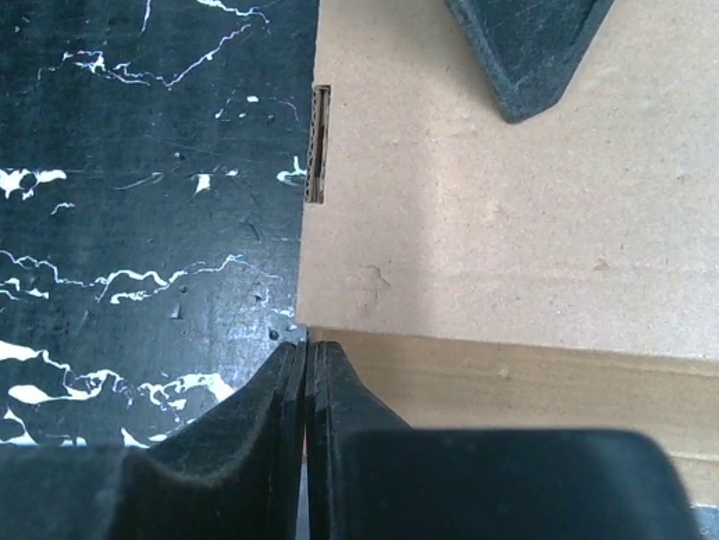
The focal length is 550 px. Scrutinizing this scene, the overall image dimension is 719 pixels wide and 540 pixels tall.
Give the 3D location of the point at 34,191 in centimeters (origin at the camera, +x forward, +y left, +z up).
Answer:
(19.6, 12.0, 2.9)

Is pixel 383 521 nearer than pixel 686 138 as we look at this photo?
Yes

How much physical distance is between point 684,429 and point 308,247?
0.123 meters

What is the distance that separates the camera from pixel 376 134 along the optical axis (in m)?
0.137

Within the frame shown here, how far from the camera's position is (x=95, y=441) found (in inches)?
7.68

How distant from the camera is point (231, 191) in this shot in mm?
192

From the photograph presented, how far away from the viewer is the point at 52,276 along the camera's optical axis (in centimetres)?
19.4

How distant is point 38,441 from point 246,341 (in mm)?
86

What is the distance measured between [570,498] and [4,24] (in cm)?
24.5

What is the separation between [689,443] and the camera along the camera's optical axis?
16.1cm

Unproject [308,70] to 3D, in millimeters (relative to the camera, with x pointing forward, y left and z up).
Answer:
(193, 18, 70)

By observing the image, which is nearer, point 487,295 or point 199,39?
point 487,295

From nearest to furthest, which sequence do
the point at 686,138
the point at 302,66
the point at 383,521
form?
the point at 383,521 < the point at 686,138 < the point at 302,66

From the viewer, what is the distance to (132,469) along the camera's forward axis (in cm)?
3.8

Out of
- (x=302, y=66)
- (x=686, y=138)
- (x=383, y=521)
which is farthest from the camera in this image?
(x=302, y=66)

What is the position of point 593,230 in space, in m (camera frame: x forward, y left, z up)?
(0.133, -0.055, 0.009)

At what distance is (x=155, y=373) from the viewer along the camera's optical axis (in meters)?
0.189

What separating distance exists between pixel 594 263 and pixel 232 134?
0.126 meters

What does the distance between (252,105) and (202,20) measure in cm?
3.7

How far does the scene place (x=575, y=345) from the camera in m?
0.131

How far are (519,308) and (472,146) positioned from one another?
0.041 m

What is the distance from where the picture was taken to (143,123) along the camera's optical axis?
195 mm

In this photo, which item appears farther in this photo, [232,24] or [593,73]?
[232,24]
